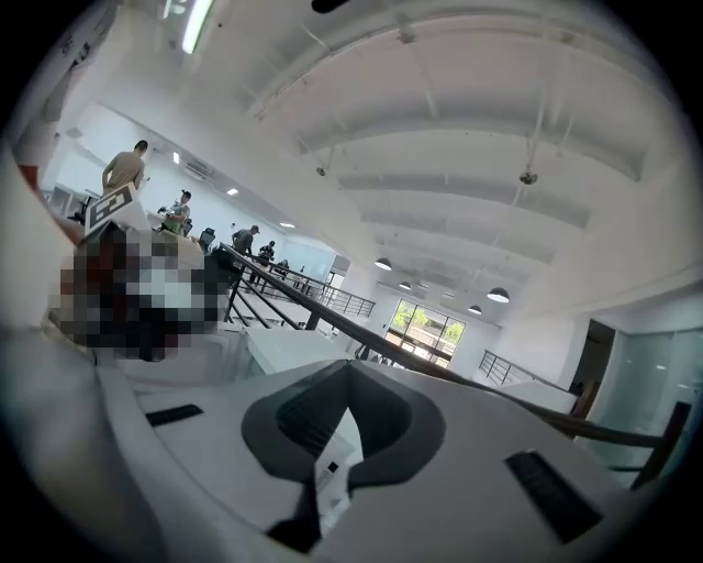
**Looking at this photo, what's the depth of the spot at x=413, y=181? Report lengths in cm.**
About 316.0 cm.

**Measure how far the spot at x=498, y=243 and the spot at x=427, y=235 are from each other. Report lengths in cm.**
About 191.9 cm.

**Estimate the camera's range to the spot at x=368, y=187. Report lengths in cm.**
About 385.8 cm.

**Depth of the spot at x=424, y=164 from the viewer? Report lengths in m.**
About 2.606 m.

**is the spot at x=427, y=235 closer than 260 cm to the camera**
No.

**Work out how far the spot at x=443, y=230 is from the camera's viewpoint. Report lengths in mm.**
About 4027 mm.

